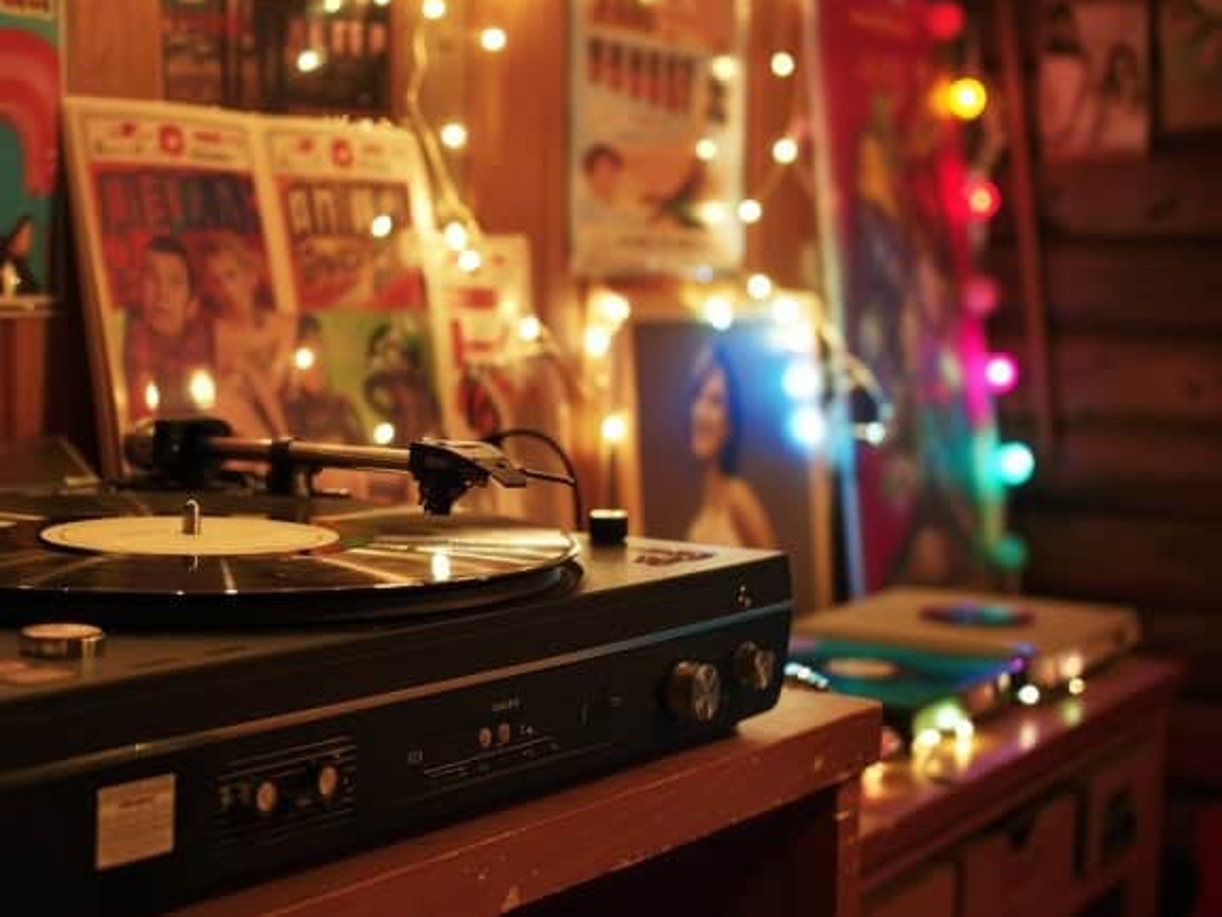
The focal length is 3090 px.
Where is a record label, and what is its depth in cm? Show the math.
Location: (189, 542)
Edge pixels: (39, 533), (336, 538)
Size in the image = sqrt((336 - 39)^2 + (538 - 533)^2) = 297 px
Physical size ≈ 11.2 cm
Depth = focal length * physical size / size in the image = 3090 * 11.2 / 297 = 116.5 cm
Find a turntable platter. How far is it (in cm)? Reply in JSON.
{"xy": [170, 561], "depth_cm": 110.1}
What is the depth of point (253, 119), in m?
1.439
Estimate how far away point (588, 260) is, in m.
1.664
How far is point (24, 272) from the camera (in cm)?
135.4
